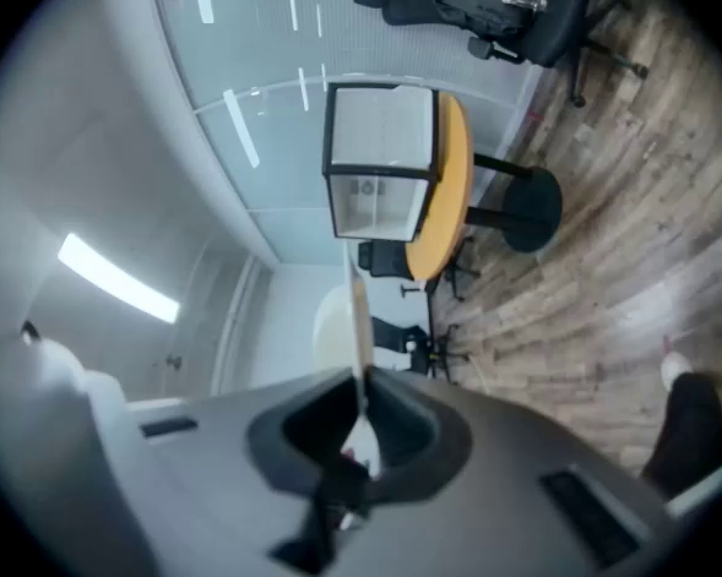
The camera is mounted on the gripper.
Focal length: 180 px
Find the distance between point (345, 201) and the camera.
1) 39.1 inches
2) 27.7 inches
1

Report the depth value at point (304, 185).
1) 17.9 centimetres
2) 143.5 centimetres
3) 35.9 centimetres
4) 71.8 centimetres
2

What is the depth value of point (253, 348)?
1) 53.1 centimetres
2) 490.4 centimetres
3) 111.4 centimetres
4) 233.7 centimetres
4

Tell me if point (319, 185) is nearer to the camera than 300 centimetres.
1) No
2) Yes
2

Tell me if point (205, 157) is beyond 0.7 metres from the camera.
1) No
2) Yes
2

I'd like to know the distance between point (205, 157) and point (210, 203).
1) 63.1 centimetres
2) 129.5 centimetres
1

